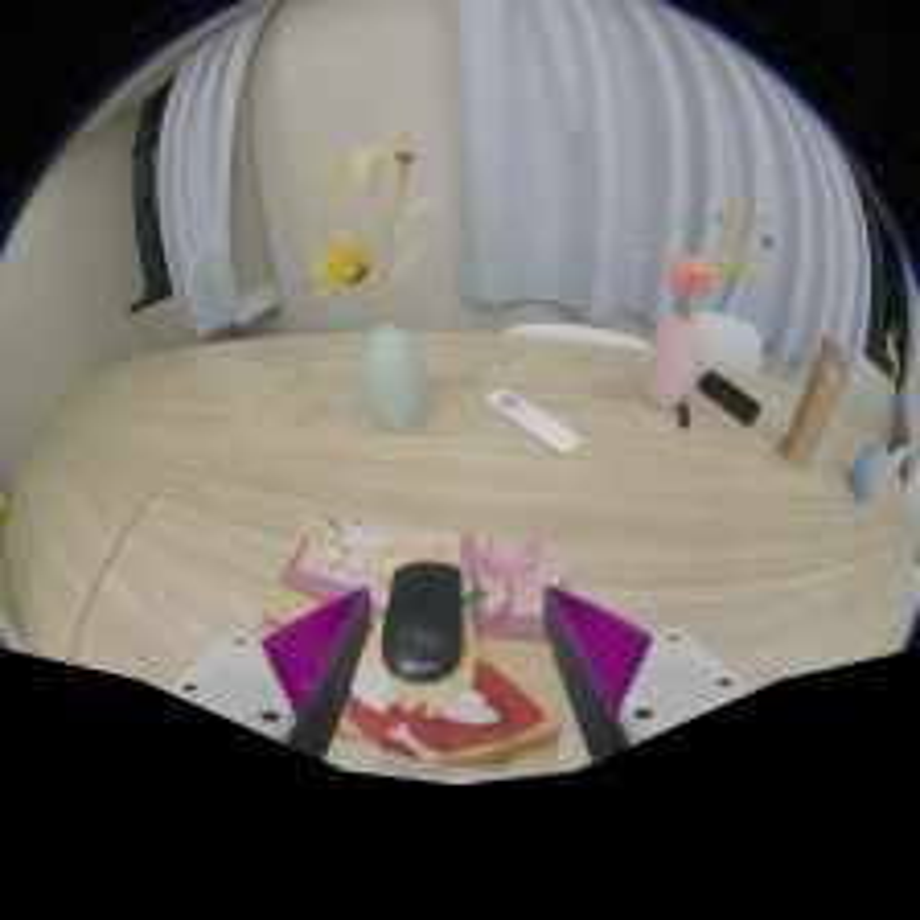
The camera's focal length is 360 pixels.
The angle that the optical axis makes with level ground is 43 degrees.
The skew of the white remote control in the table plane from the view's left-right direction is 54 degrees.
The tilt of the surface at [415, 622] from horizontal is 9 degrees.
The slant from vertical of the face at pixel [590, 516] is 90 degrees.
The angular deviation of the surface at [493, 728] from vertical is 90 degrees.
